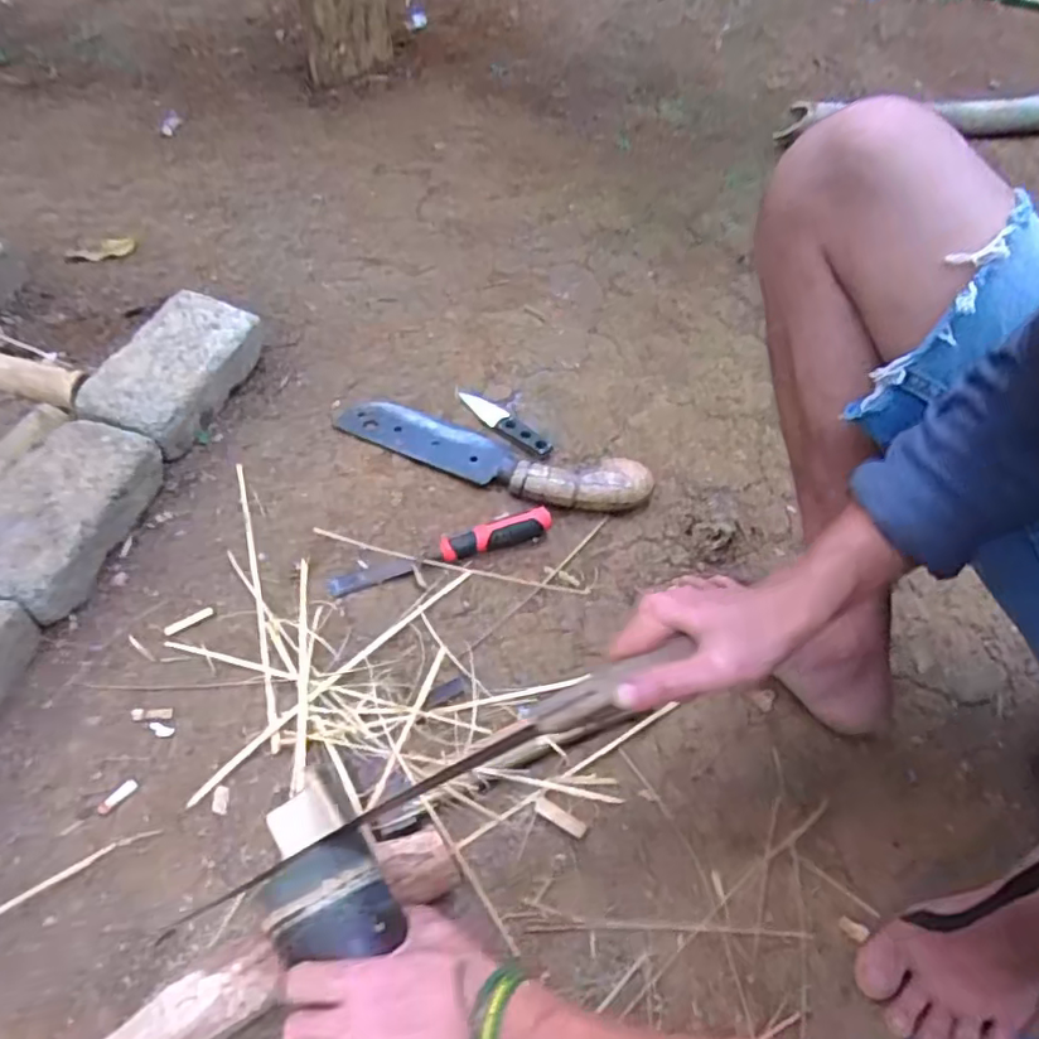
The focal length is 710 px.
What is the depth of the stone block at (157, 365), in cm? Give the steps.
Edge pixels: (227, 303), (124, 430)
Actual span across the line of sight ≈ 19.1 cm
Span in pixels = √((227 − 124)² + (430 − 303)²) = 164 px
Distance = focal length × actual span / span in pixels = 710 × 19.1 / 164 = 82.7 cm
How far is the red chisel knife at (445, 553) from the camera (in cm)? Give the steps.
Edge pixels: (328, 584), (552, 518)
Actual span across the line of sight ≈ 24.3 cm
Span in pixels = √((552 − 328)² + (584 − 518)²) = 234 px
Distance = focal length × actual span / span in pixels = 710 × 24.3 / 234 = 73.7 cm
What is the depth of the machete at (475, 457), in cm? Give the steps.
Edge pixels: (334, 422), (650, 497)
Actual span across the line of sight ≈ 37.5 cm
Span in pixels = √((650 − 334)² + (497 − 422)²) = 325 px
Distance = focal length × actual span / span in pixels = 710 × 37.5 / 325 = 81.9 cm
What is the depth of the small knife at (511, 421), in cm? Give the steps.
Edge pixels: (457, 393), (552, 452)
Actual span across the line of sight ≈ 13.7 cm
Span in pixels = √((552 − 457)² + (452 − 393)²) = 112 px
Distance = focal length × actual span / span in pixels = 710 × 13.7 / 112 = 86.8 cm
